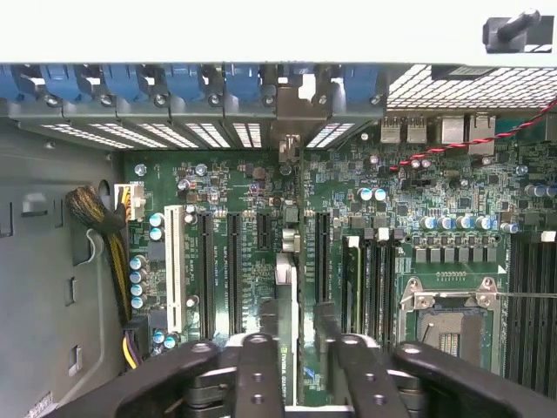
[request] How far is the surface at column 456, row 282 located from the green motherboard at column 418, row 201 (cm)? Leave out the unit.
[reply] 6.6
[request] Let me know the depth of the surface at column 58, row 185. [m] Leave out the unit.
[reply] 0.171
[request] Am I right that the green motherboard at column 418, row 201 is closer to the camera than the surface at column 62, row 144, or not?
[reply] No
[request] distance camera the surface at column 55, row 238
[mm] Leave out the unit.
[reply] 170
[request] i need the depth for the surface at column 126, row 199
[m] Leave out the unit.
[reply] 0.210
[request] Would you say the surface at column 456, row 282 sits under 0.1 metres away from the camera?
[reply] No
